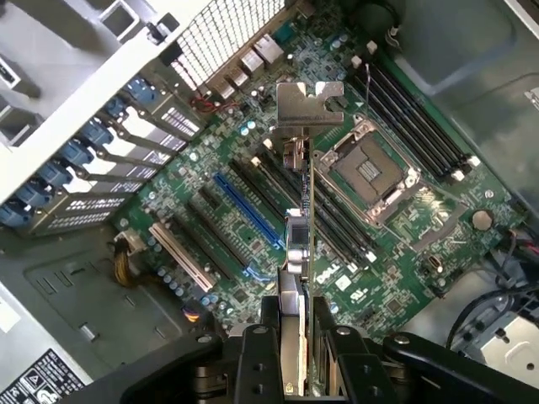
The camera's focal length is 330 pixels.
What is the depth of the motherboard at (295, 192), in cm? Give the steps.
True span: about 29.0 cm
Opposite edges: (216, 109), (413, 315)
Apparent span = sqrt((413 - 216)^2 + (315 - 109)^2) = 285 px
Depth = focal length * true span / apparent span = 330 * 29.0 / 285 = 33.6 cm
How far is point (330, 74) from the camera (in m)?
0.329
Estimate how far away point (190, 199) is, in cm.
33.9
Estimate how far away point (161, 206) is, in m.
0.340
